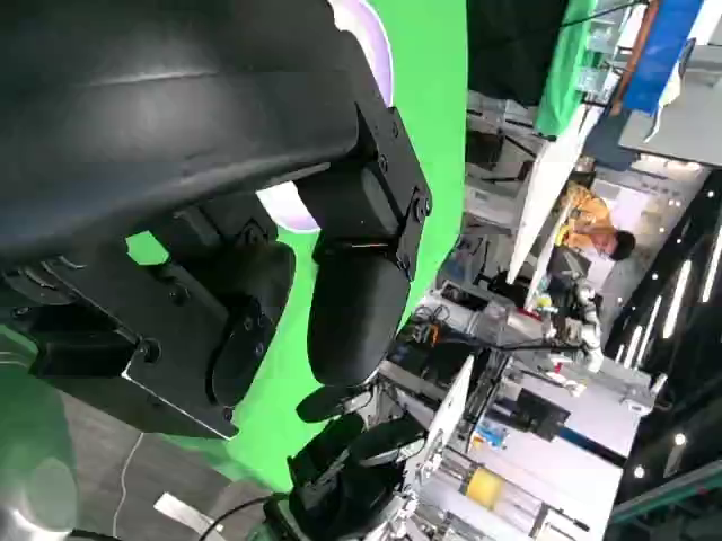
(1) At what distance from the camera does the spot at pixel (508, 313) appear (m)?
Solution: Roughly 2.67 meters.
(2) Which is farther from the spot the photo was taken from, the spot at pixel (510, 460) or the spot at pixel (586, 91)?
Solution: The spot at pixel (510, 460).
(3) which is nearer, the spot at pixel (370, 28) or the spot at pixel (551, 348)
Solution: The spot at pixel (370, 28).
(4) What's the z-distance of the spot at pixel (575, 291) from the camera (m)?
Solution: Roughly 2.48 meters.
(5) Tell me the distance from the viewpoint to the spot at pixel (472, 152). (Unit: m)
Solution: Roughly 2.72 meters.
